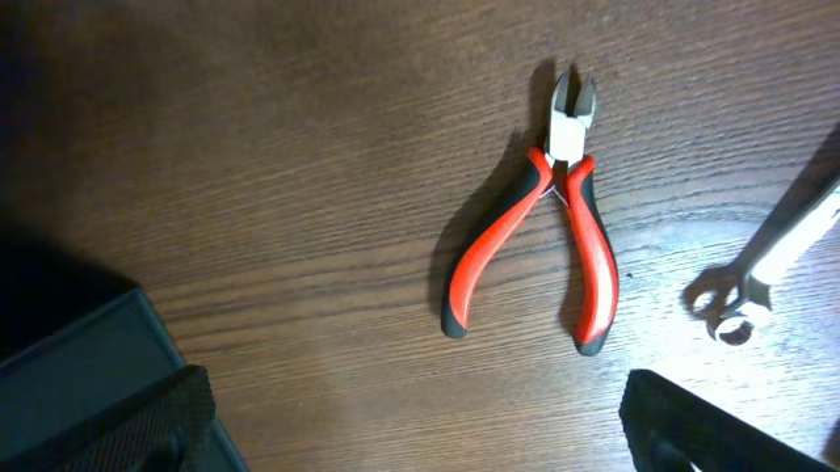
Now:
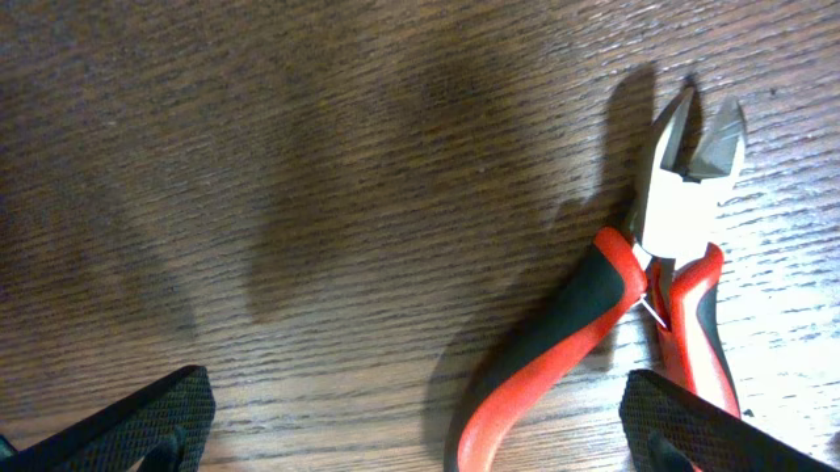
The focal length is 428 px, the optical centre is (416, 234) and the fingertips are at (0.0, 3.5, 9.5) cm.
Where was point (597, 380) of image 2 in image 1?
[536, 252]
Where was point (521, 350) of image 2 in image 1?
[485, 222]
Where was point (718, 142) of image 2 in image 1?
[585, 97]
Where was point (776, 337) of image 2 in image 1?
[638, 221]
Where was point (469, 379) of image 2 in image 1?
[457, 252]
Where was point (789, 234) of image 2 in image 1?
[636, 155]
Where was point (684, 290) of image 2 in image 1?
[573, 178]
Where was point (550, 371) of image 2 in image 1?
[503, 228]
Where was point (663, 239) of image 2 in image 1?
[560, 150]
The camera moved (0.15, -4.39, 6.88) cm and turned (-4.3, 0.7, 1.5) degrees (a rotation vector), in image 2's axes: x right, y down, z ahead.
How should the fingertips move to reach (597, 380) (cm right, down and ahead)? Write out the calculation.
Same point in image 1: (536, 252)
Lens distortion: small
With the camera's turn undone = (536, 252) rotated by (4.3, -0.7, -1.5) degrees = (530, 217)
Shift in y = 217 - 380 = -163 px
Pixels from centre = 217 - 234 = -17 px
Depth = (focal length * move down - pixels from centre * move ahead) / shift = (428 * (-4.39) - (-17) * 6.88) / (-163) = (-1878.92 - (-116.96)) / (-163) = -1761.96 / (-163) = 10.8 cm
Right of the camera = (x - centre x) * depth / focal length = (597 - 416) * 10.8 / 428 = 4.6 cm
Down from the camera = (y - centre y) * depth / focal length = (380 - 234) * 10.8 / 428 = 3.7 cm
Offset = (right, down, depth) - fingertips = (4.6, 3.7, 10.8) - (0.0, 3.5, 9.5) = (4.6, 0.2, 1.3) cm
Between the fingers? maybe
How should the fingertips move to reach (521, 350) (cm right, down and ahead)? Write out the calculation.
Same point in image 1: (485, 222)
Lens distortion: small
With the camera's turn undone = (485, 222) rotated by (4.3, -0.7, -1.5) degrees = (479, 188)
Shift in y = 188 - 350 = -162 px
Pixels from centre = 188 - 234 = -46 px
Depth = (focal length * move down - pixels from centre * move ahead) / shift = (428 * (-4.39) - (-46) * 6.88) / (-162) = (-1878.92 - (-316.48)) / (-162) = -1562.44 / (-162) = 9.6 cm
Right of the camera = (x - centre x) * depth / focal length = (521 - 416) * 9.6 / 428 = 2.4 cm
Down from the camera = (y - centre y) * depth / focal length = (350 - 234) * 9.6 / 428 = 2.6 cm
Offset = (right, down, depth) - fingertips = (2.4, 2.6, 9.6) - (0.0, 3.5, 9.5) = (2.4, -0.9, 0.1) cm
Between the fingers? maybe
